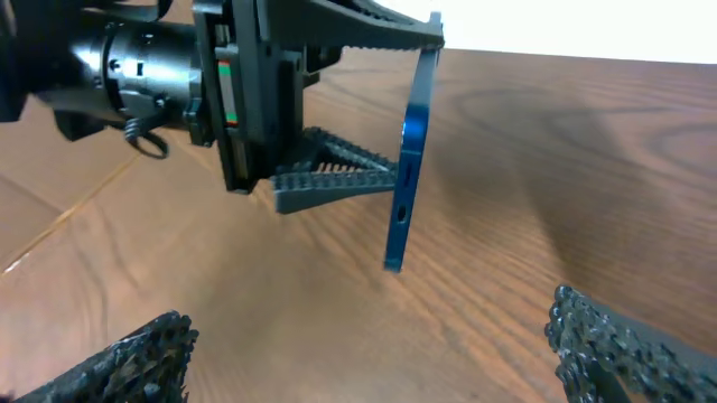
Seen from the camera, which is farther off, the spot at pixel (91, 180) or the spot at pixel (270, 369)?
=> spot at pixel (91, 180)
Seen from the camera, which is farther off, the spot at pixel (357, 288) or the spot at pixel (121, 211)?
=> spot at pixel (121, 211)
Seen from the camera, which is farther off, the spot at pixel (389, 366) or the spot at pixel (602, 353)?
=> spot at pixel (389, 366)
distance camera the spot at pixel (253, 367)
(Unit: mm)
=> 334
I'd like to know the distance between the spot at pixel (91, 180) and the spot at pixel (121, 211). (Unit: mm)
=> 180
